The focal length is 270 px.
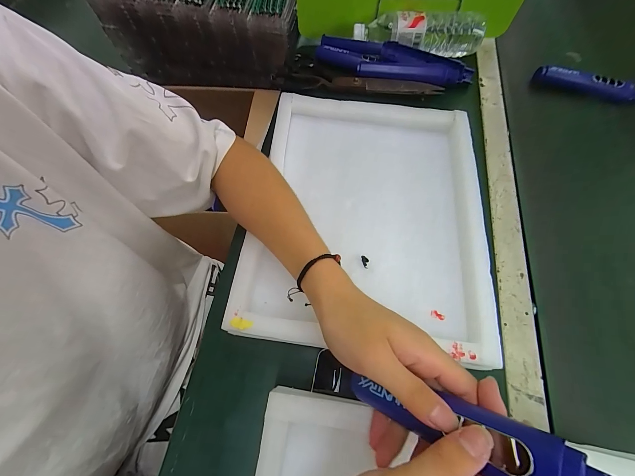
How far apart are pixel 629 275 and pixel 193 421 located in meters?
0.828

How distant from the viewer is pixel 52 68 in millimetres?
203

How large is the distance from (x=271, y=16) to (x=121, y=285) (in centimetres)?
77.1

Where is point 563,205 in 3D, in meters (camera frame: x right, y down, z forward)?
(0.537, -0.072, 0.601)

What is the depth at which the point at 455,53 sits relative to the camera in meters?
0.530

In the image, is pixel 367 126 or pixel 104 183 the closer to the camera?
pixel 104 183

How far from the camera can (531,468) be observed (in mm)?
149

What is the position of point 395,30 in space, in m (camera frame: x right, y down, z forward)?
(0.137, -0.365, 0.484)

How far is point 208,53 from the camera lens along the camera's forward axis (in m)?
0.815

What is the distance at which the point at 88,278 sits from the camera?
0.874 feet

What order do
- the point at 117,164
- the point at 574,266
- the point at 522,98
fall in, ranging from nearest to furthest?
1. the point at 117,164
2. the point at 522,98
3. the point at 574,266

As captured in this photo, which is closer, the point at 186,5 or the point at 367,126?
the point at 367,126

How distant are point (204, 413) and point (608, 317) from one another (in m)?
0.813

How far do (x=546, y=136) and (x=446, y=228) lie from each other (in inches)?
16.30

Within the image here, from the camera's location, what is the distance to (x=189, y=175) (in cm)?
30.1

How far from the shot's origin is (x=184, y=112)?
0.966 ft

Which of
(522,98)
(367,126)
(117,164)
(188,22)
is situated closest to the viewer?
(117,164)

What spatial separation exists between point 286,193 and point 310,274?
9.7 centimetres

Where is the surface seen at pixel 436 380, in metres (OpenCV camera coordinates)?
(0.089, 0.107, 0.205)

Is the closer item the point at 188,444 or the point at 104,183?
the point at 104,183

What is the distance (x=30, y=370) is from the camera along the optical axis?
0.714ft

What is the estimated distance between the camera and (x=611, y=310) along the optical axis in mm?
597

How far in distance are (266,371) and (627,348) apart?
29.77 inches
